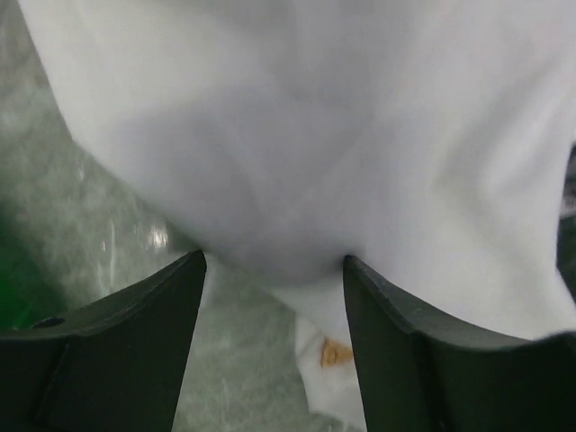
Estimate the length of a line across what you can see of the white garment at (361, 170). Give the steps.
True size ≈ 19.6 cm
Edge pixels: (110, 170), (563, 170)
Size in the image = 563 − 110 = 453 px
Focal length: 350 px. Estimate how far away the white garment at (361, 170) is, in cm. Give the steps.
Depth = focal length × true size ÷ size in the image = 350 × 19.6 ÷ 453 = 15.1 cm
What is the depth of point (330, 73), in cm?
13.3
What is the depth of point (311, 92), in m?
0.13
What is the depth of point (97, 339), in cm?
6.8
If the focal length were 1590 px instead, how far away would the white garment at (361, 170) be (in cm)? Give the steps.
Depth = focal length × true size ÷ size in the image = 1590 × 19.6 ÷ 453 = 68.8 cm
